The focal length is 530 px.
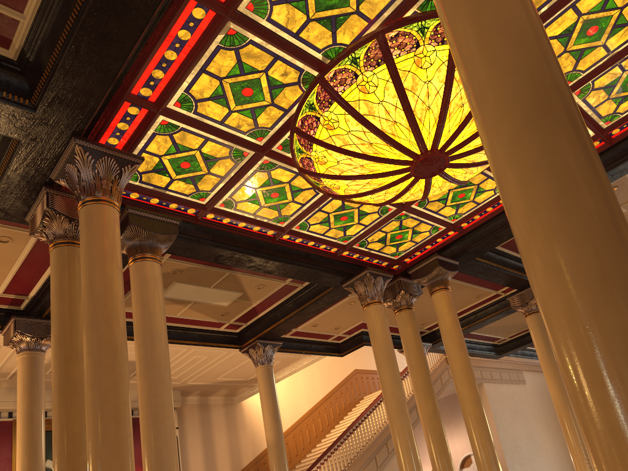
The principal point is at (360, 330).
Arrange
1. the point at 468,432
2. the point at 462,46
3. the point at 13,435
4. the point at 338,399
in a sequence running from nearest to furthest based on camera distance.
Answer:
the point at 462,46
the point at 468,432
the point at 13,435
the point at 338,399

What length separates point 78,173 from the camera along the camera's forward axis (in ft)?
16.5

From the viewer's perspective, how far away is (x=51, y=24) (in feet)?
13.6

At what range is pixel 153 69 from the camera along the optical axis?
15.6 ft

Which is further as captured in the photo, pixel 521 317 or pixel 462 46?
pixel 521 317

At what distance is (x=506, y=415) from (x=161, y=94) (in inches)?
686

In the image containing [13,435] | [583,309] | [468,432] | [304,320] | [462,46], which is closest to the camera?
[583,309]

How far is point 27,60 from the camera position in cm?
440

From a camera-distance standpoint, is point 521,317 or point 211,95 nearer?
point 211,95

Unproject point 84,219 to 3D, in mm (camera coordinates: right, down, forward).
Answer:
(-2526, -1023, 4930)

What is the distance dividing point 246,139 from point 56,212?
2084 mm

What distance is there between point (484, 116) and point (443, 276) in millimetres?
7123

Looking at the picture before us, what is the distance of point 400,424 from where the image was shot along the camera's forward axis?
8219 millimetres

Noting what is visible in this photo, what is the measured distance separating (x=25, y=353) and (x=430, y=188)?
6.26 m

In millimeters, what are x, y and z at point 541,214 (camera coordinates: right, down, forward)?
(600, -378, 1742)

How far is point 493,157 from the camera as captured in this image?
1.93 meters

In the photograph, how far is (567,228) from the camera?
1682 millimetres

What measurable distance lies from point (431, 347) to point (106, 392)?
1064 cm

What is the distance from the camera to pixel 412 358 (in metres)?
9.19

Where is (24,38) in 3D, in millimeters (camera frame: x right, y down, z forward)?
(-2683, -2329, 4260)

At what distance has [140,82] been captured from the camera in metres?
4.86

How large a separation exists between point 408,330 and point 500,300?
4.18 m
